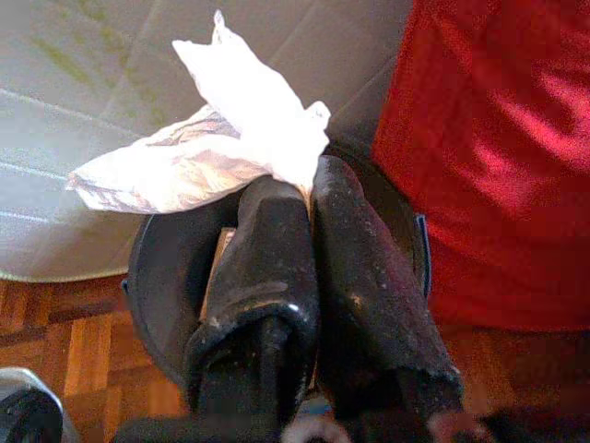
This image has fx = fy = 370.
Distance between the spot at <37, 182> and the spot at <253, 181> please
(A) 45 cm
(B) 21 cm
(A) 45 cm
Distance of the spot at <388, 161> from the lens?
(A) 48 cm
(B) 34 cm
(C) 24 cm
(B) 34 cm
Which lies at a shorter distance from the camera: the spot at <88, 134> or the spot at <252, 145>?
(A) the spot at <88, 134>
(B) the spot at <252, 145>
(B) the spot at <252, 145>
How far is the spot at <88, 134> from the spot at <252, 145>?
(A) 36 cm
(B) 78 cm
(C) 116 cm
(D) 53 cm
(A) 36 cm
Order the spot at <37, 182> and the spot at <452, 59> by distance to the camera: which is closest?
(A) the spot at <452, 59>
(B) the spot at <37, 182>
(A) the spot at <452, 59>
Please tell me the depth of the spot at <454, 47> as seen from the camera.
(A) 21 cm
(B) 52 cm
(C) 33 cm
(A) 21 cm
